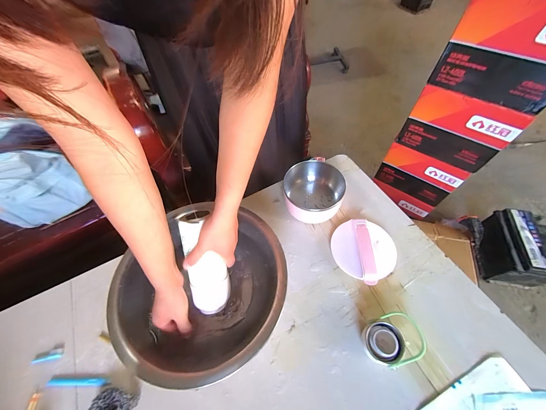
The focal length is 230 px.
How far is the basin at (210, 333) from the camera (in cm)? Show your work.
Endpoints: (196, 203), (196, 388)
Real size ≈ 36.7 cm
Size in pixels = 388 - 203 = 185 px
Distance = focal length · real size / size in pixels = 230 · 36.7 / 185 = 45.6 cm
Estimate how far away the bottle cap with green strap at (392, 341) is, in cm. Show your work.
Endpoints: (367, 354), (419, 328)
Real size ≈ 10.8 cm
Size in pixels = √((419 - 367)² + (354 - 328)²) = 58 px
Distance = focal length · real size / size in pixels = 230 · 10.8 / 58 = 42.8 cm
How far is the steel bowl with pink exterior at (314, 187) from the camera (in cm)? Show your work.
Endpoints: (314, 159), (314, 224)
Real size ≈ 16.2 cm
Size in pixels = 224 - 159 = 65 px
Distance = focal length · real size / size in pixels = 230 · 16.2 / 65 = 57.3 cm
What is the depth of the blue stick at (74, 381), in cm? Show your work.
Endpoints: (47, 381), (110, 381)
Real size ≈ 11.9 cm
Size in pixels = 110 - 47 = 63 px
Distance = focal length · real size / size in pixels = 230 · 11.9 / 63 = 43.4 cm
